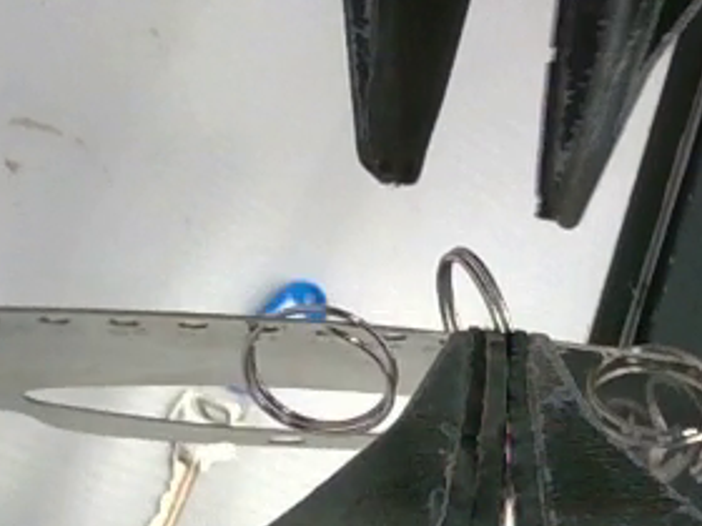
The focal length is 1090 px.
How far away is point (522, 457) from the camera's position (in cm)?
9.7

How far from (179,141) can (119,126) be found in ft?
0.070

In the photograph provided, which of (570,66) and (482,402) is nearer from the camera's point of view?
(482,402)

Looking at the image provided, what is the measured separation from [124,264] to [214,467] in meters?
0.076

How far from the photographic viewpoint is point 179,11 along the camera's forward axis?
0.417m

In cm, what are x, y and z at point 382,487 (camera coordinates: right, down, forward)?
(0.3, 1.8, 9.2)

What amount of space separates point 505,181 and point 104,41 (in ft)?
0.550

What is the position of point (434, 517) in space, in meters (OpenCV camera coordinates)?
(0.007, 0.019, 0.084)

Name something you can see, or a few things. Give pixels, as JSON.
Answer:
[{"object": "strip", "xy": [71, 364]}]

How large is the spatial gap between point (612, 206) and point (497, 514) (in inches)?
15.94

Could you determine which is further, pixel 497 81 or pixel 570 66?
pixel 497 81

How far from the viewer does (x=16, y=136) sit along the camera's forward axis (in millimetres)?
385

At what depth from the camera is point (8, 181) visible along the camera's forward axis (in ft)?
1.249

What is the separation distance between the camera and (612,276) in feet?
1.553

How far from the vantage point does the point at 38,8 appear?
1.300 feet

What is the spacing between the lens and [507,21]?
1.562 ft

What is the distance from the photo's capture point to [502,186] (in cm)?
45.7
